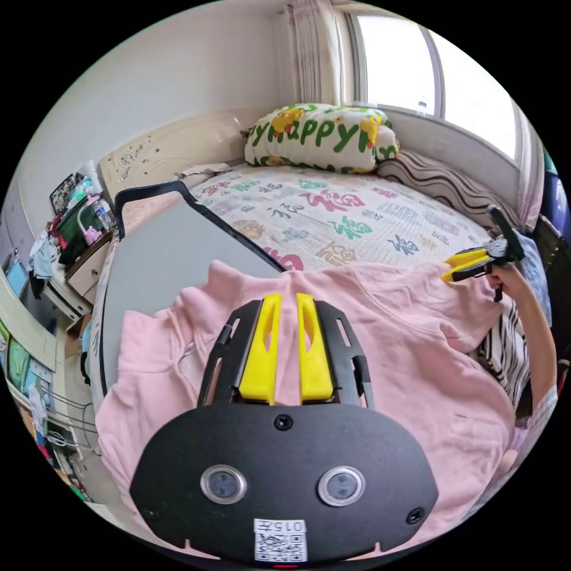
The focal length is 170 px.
Checking: how far is the spot at (327,392) from my camera right now?

About 6.1 centimetres.

Which of the spot at (195,332) and the spot at (246,158) is at the front, depth-wise?

The spot at (195,332).

Pick the farther one: the spot at (142,307) or the spot at (261,173).

The spot at (261,173).

Report the depth value at the spot at (248,171).

About 102.2 centimetres.

is the spot at (373,311) closer than 40 centimetres to the camera

Yes.

